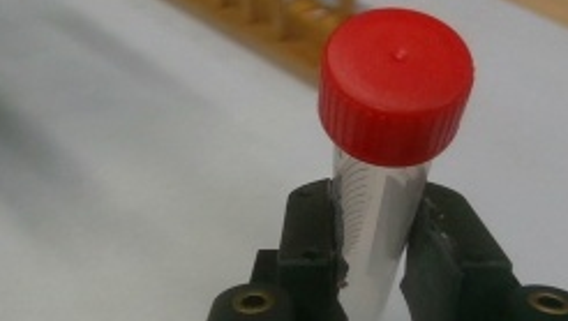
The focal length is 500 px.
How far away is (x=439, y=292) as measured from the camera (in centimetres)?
7.8

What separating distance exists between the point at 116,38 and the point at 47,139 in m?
0.10

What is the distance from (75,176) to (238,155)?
95mm

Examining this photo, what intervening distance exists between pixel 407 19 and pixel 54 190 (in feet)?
0.90

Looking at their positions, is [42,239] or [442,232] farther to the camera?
[42,239]

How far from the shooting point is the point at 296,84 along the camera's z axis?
34.9 centimetres

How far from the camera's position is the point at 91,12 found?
1.334ft

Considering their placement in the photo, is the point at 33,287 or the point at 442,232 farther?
the point at 33,287

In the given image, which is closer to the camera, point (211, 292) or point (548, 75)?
point (211, 292)

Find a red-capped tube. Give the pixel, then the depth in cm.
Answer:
(386, 199), 7.6 cm

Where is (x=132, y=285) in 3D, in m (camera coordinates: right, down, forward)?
(-0.075, 0.063, 0.253)

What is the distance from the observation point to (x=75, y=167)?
30.4cm

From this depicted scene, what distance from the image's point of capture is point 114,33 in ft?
1.28

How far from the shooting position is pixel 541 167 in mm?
298

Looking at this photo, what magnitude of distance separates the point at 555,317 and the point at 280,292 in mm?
37

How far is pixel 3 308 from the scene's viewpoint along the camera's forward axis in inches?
9.69

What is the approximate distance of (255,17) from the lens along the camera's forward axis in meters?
0.37

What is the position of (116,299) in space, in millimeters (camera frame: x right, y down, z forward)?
(-82, 68, 248)
